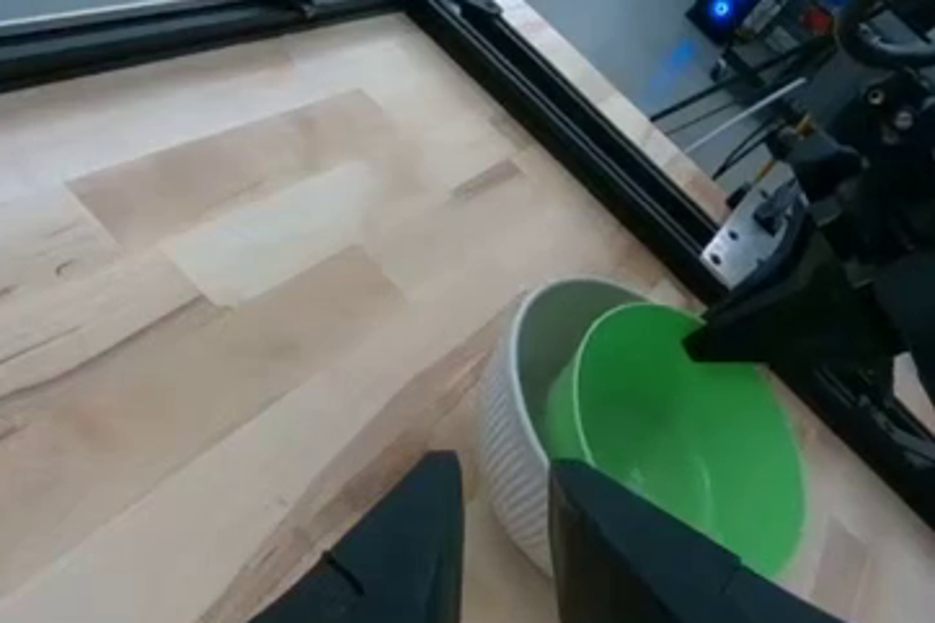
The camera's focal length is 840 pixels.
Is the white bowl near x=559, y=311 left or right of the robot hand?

My answer: right.

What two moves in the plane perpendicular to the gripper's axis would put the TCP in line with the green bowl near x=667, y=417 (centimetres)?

Move the gripper 9.8 centimetres to the right and 10.8 centimetres down.

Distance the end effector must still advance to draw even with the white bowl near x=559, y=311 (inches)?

Estimated 10.1 inches.

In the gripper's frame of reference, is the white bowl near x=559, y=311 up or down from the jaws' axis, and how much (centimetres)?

In the gripper frame, the vertical correction needed to align with the white bowl near x=559, y=311 is 5.7 centimetres down.

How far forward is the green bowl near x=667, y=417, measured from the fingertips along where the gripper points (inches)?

10.0 inches or so.

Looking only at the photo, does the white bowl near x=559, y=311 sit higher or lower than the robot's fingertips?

In the photo, the white bowl near x=559, y=311 appears higher than the robot's fingertips.

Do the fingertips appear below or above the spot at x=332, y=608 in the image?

In the image, the fingertips are above the spot at x=332, y=608.

